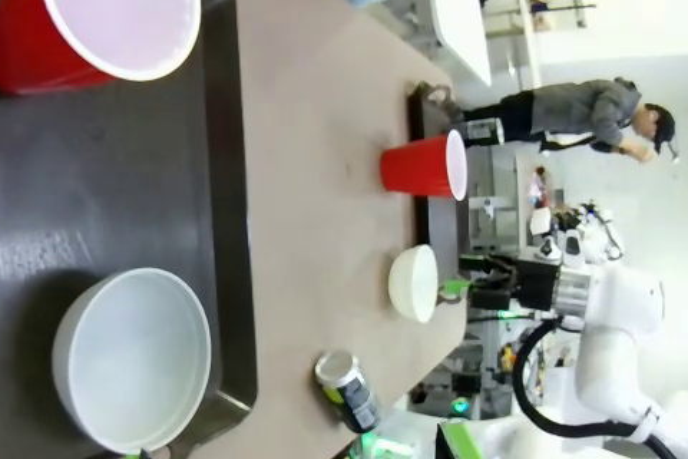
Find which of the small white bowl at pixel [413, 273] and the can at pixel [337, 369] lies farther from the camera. The small white bowl
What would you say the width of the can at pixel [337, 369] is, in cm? 4.5 cm
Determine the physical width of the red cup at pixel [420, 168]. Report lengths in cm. 7.8 cm
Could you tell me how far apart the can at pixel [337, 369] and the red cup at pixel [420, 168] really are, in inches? 12.0 in
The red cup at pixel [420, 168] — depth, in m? 0.690 m
